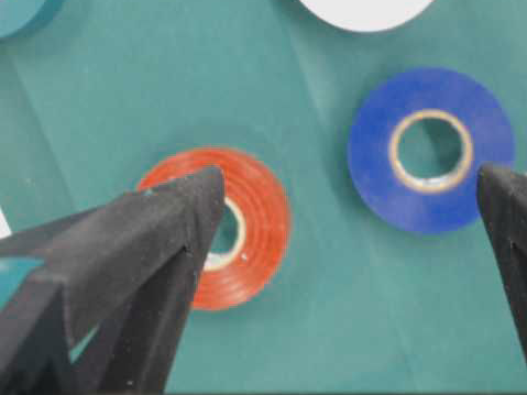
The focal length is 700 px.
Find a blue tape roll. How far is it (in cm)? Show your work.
Position in the image: (436, 205)
Opposite edges: (383, 217), (471, 81)
Size in the image = sqrt((471 - 383)**2 + (217 - 81)**2) = 162 px
True size ~ 7.2 cm
Distance from the camera = focal length * true size / size in the image = 700 * 7.2 / 162 = 31.1 cm
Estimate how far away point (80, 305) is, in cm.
9.8
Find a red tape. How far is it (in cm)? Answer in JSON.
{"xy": [253, 187], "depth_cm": 31.6}
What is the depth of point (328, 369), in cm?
34.5
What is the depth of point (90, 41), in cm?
33.2
